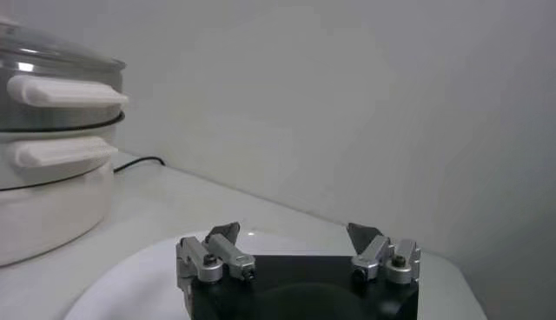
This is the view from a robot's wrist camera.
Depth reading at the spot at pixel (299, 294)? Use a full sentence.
Looking through the camera, the spot at pixel (299, 294) is about 13.0 centimetres away.

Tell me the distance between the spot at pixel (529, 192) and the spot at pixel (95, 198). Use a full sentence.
A straight line from the spot at pixel (529, 192) to the spot at pixel (95, 198) would be 66.4 centimetres long.

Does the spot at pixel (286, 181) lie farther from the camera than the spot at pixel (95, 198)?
yes

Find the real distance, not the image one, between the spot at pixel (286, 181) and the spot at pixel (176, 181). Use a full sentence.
A string stretched from the spot at pixel (286, 181) to the spot at pixel (176, 181) would measure 23.1 centimetres.

